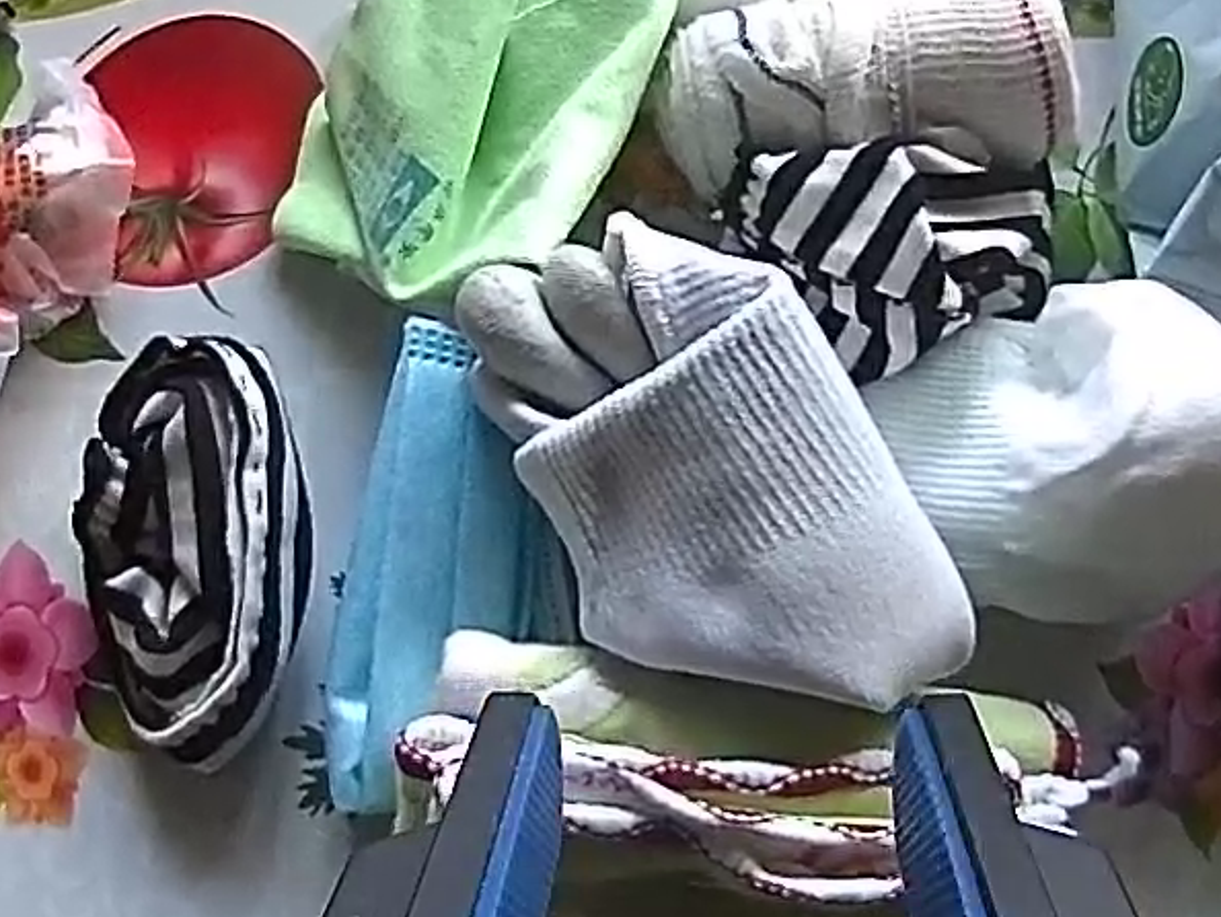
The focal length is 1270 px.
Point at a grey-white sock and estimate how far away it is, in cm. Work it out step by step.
Location: (726, 504)
Endpoints: (609, 245), (813, 697)
Size in the image = sqrt((813 - 609)**2 + (697 - 245)**2) = 496 px
Physical size ~ 7.7 cm
Distance from the camera = focal length * physical size / size in the image = 1270 * 7.7 / 496 = 19.7 cm
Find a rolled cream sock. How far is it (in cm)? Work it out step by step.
Location: (911, 42)
Endpoints: (645, 104), (1076, 63)
Size in the image = sqrt((1076 - 645)**2 + (104 - 63)**2) = 433 px
Physical size ~ 8.2 cm
Distance from the camera = focal length * physical size / size in the image = 1270 * 8.2 / 433 = 24.1 cm
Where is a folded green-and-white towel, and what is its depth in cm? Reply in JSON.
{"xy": [726, 802], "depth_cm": 18.8}
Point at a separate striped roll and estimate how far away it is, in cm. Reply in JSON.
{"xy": [202, 556], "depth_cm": 20.9}
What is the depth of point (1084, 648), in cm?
24.5
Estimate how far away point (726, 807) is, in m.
0.188
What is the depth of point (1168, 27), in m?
0.247
